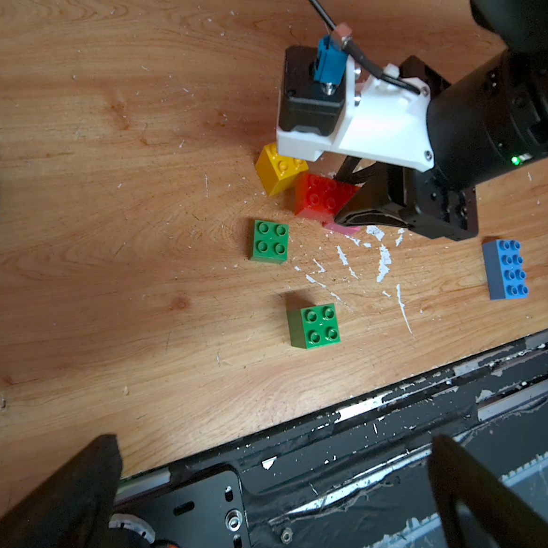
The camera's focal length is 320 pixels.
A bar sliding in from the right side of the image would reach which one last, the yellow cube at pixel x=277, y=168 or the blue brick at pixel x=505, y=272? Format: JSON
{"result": "the yellow cube"}
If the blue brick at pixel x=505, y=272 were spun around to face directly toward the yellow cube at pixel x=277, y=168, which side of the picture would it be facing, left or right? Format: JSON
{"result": "left"}
